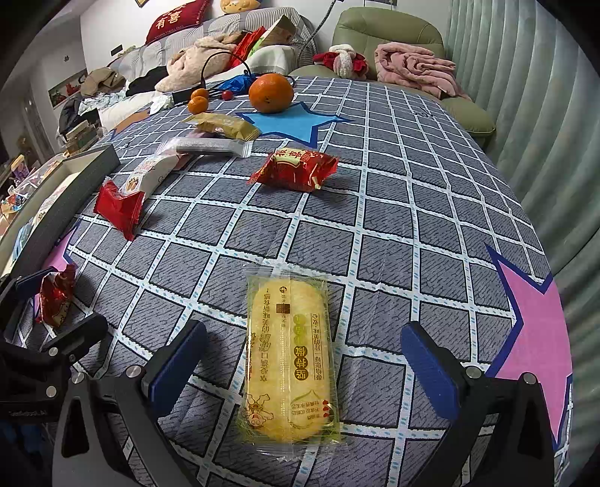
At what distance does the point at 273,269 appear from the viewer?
0.431 ft

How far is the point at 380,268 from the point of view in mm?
133

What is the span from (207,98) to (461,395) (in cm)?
53.7

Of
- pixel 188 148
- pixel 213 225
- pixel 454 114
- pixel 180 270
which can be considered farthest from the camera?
pixel 454 114

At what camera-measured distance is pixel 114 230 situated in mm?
154

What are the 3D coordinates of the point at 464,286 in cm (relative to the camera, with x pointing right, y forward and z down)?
(10.6, 12.4, 2.0)

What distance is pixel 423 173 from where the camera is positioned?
7.66 inches

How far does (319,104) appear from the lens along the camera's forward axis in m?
0.309

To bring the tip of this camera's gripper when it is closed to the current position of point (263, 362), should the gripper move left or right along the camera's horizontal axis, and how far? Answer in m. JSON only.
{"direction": "left", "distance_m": 0.017}

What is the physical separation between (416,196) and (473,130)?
92.6 centimetres

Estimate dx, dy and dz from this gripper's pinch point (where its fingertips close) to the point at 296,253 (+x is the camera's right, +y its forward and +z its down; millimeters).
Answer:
(-5, 9, -38)

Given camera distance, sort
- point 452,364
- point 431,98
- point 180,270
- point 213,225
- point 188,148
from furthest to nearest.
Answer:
point 431,98 → point 188,148 → point 213,225 → point 180,270 → point 452,364

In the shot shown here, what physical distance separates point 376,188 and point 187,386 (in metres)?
0.187

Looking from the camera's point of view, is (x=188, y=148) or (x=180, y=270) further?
(x=188, y=148)

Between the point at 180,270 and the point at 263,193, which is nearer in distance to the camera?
the point at 180,270

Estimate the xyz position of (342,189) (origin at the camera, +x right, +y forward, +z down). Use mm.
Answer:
(31, 174, -52)

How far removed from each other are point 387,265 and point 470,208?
119 mm

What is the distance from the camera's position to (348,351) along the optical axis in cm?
10.4

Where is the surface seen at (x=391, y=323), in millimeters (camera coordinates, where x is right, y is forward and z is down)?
(47, 112, 36)

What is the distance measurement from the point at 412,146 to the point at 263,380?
0.275 m

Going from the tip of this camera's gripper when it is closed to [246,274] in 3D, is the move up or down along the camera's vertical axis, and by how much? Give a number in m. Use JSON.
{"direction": "up", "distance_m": 0.026}

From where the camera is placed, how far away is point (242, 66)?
0.835 metres

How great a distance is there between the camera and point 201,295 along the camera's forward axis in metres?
0.121

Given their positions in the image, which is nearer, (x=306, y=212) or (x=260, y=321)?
(x=260, y=321)

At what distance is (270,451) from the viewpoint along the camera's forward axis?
70 mm

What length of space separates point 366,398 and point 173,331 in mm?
104

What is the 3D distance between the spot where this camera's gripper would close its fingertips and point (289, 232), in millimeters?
56
